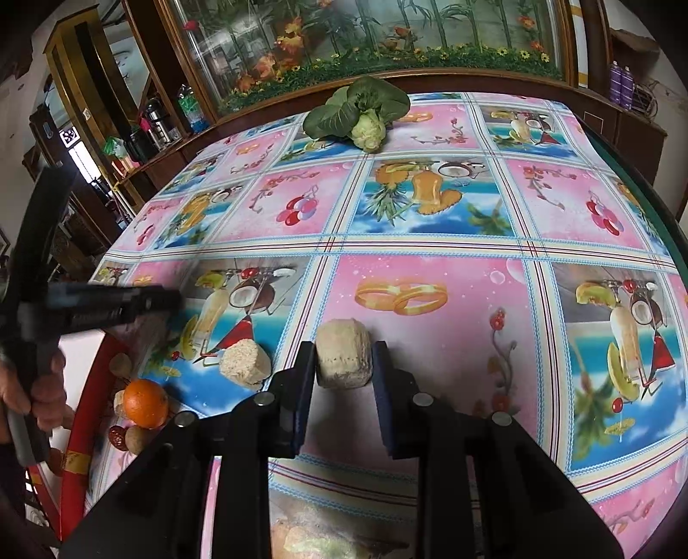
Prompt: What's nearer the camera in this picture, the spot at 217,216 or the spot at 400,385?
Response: The spot at 400,385, I think.

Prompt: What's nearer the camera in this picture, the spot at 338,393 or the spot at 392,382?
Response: The spot at 392,382, I think.

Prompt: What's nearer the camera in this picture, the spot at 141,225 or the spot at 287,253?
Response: The spot at 287,253, I think.

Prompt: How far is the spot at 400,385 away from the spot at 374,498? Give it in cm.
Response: Roughly 6 centimetres in a straight line.

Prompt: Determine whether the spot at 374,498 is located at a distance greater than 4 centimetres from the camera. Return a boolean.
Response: true

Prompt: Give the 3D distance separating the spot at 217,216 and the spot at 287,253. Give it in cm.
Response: About 15 centimetres apart.

